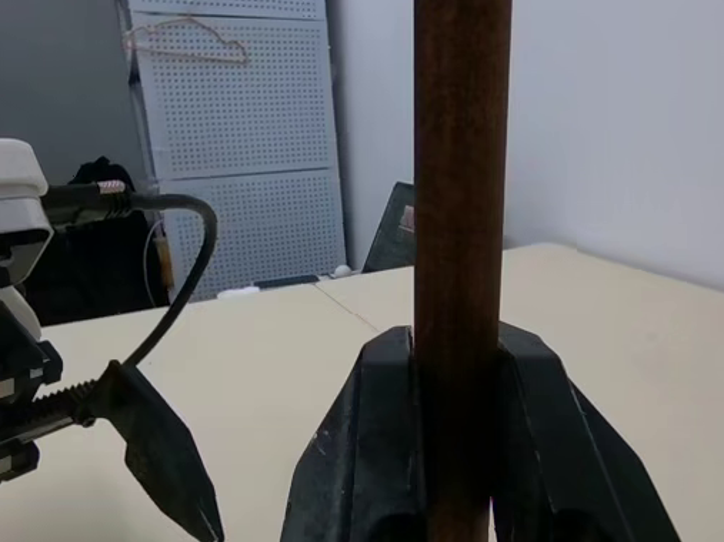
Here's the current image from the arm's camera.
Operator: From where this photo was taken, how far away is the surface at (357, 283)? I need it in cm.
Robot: 71.7 centimetres
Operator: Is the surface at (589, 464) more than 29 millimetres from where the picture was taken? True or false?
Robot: true
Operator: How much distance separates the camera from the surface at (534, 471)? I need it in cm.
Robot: 6.2 centimetres
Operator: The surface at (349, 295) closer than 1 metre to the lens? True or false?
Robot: true
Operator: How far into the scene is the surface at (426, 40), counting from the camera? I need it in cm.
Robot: 7.2 centimetres
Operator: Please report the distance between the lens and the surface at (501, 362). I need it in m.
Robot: 0.079 metres
